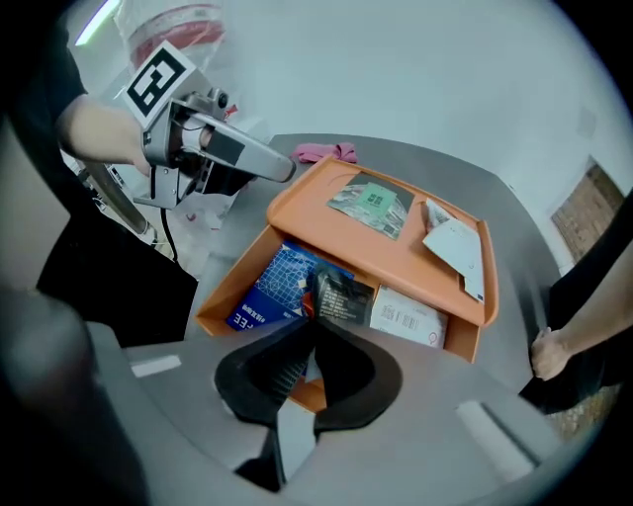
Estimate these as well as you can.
Please report the distance between the lens and the white labelled packet @ (407, 315). (in cm)

14.2 centimetres.

Please report the distance between the lens and the spot at pixel (381, 326). (in cm)

13.8 centimetres.

Please report the distance between the lens and the blue packet @ (271, 287). (in cm)

16.1 centimetres.

Please report the distance between the lens and the two-level box @ (416, 258). (in cm)

11.8 centimetres.

Please report the distance between the lens and the spot at pixel (282, 300). (in cm)

15.5 centimetres.

Please report the distance between the lens and the green packet @ (370, 203). (in cm)

15.3 centimetres.

